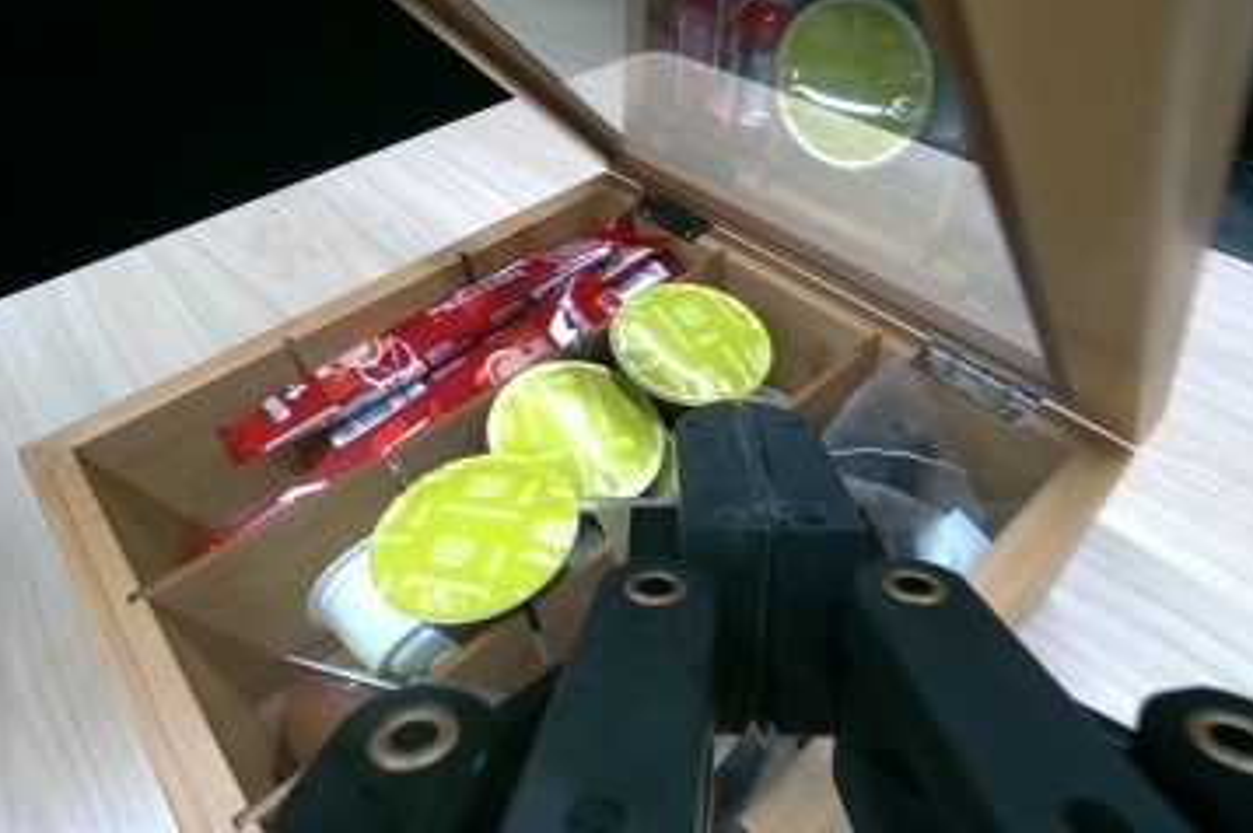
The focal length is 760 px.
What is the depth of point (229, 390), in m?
0.247
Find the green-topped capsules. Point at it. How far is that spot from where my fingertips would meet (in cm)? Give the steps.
Where the fingertips would meet: pixel (730, 456), depth ≈ 11.2 cm
Green-topped capsules: pixel (575, 428), depth ≈ 22.8 cm
Forward = object depth - fingertip depth = 22.8 - 11.2 = 11.6 cm
Right of the fingertips ≈ -3.7 cm
Down from the fingertips ≈ -0.2 cm
Total distance = √(forward² + right² + down²) = √(11.6² + (-3.7)² + (-0.2)²) = 12.2 cm
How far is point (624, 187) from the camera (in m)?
0.317
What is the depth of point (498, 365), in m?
0.244
